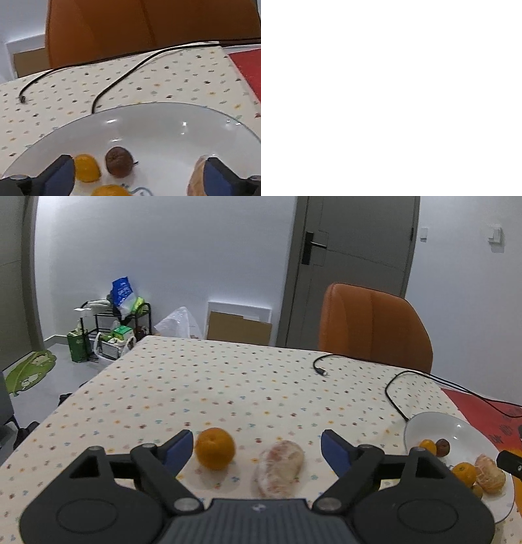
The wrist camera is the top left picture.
Can you estimate how wide the brown shrivelled fruit at (120, 161) actually is? Report lengths in centimeters. Number only.
2.7
Is the orange chair at (150, 5) nearer to the camera than the brown shrivelled fruit at (120, 161), or the other way round?
brown shrivelled fruit
